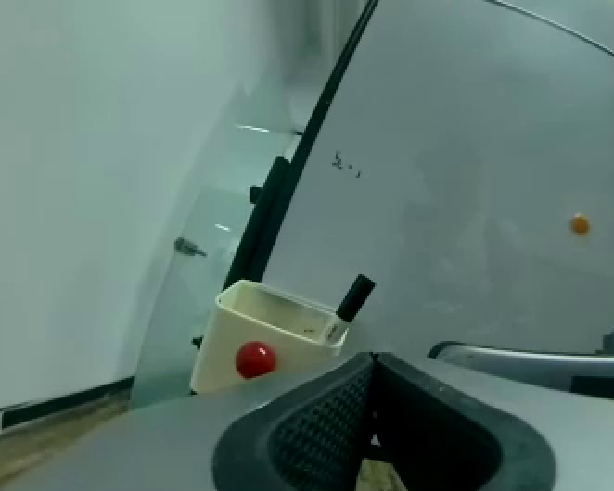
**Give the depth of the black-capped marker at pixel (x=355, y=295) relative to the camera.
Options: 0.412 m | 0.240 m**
0.240 m

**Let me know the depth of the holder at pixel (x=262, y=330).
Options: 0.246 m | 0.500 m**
0.246 m

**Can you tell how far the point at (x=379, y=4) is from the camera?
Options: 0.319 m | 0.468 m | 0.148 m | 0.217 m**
0.468 m

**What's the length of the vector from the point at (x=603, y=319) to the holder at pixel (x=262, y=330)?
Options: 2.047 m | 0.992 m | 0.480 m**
0.480 m

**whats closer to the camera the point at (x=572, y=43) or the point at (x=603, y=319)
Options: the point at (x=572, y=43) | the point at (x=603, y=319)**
the point at (x=603, y=319)

